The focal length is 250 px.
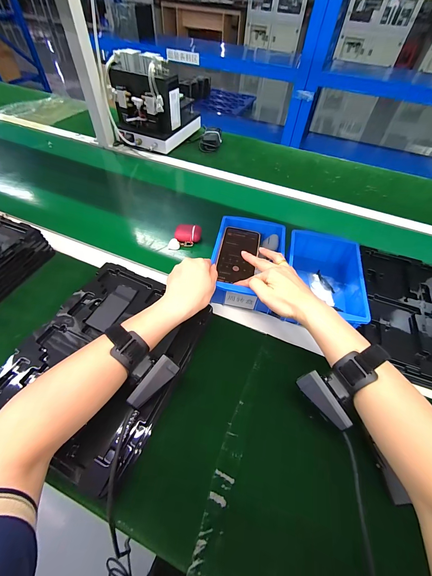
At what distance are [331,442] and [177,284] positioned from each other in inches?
11.44

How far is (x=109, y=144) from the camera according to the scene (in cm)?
80.8

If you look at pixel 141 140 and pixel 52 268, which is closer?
pixel 52 268

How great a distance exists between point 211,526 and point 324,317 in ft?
0.886

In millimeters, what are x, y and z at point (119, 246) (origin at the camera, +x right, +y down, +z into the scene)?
(-396, -169, 1018)

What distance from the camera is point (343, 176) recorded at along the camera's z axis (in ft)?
2.547

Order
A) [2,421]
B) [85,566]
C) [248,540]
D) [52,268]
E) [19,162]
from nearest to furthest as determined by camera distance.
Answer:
[2,421]
[248,540]
[52,268]
[85,566]
[19,162]

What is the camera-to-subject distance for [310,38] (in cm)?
159.4

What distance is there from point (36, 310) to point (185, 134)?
75.0cm

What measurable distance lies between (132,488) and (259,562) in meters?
0.155

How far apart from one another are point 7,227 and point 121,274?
0.765 feet

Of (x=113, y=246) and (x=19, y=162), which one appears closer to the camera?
(x=19, y=162)

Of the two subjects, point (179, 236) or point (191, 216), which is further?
point (191, 216)

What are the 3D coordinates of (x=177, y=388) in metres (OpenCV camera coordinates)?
(-0.055, 0.145, 0.357)

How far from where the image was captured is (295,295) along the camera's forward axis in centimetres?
33.5

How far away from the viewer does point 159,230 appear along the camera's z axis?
102.8 cm

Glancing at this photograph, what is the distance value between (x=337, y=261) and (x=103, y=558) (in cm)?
86.7

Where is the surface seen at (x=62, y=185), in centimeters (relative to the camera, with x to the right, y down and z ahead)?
(-51.2, -34.3, 82.5)

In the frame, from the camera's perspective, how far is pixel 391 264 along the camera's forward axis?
1.689ft

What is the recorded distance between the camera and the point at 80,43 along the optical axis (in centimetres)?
62.4

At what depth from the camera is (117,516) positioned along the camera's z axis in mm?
275

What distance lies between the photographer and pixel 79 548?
563mm

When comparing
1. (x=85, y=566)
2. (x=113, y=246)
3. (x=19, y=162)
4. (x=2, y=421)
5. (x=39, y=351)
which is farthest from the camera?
(x=113, y=246)
